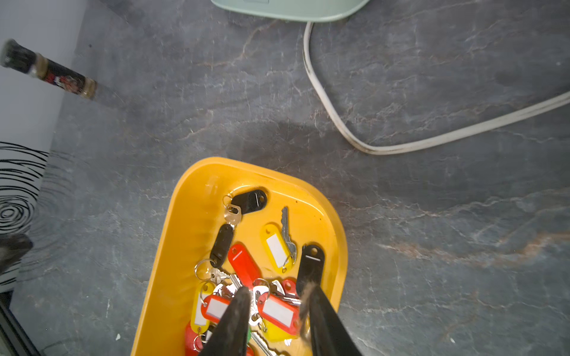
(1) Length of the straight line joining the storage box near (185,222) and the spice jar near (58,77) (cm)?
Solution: 38.6cm
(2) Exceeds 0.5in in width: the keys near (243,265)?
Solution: yes
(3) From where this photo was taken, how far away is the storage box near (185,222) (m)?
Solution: 0.205m
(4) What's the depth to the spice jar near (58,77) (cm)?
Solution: 35.0cm
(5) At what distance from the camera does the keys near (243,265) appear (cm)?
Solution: 21.9cm
